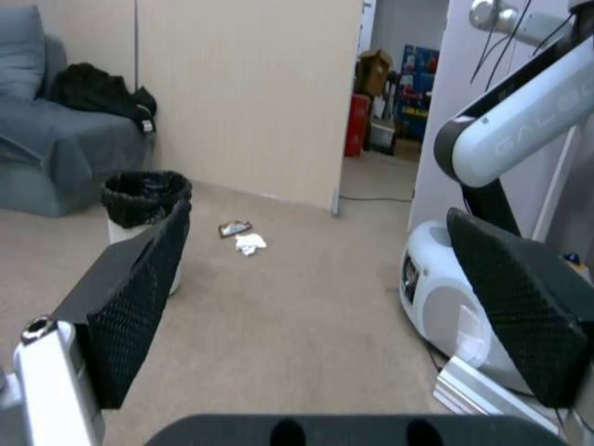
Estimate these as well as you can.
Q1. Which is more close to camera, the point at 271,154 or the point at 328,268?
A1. point at 328,268

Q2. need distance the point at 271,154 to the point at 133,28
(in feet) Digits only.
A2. 3.3

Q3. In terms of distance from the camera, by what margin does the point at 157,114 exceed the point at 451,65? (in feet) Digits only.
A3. 0.8

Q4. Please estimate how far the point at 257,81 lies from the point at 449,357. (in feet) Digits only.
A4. 4.9

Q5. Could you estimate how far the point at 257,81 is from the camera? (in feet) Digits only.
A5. 6.0

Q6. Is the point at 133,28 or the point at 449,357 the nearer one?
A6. point at 449,357

